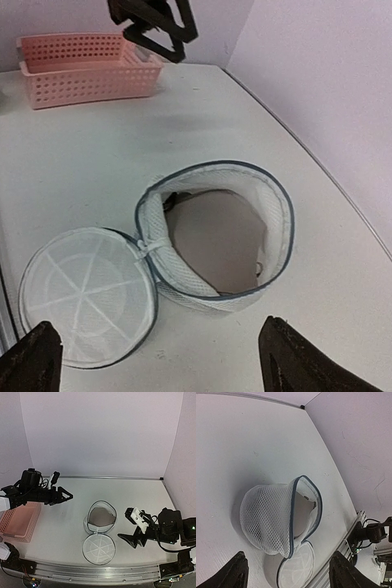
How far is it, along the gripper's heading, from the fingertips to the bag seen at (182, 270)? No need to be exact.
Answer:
about 15 centimetres
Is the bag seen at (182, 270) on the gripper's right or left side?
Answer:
right
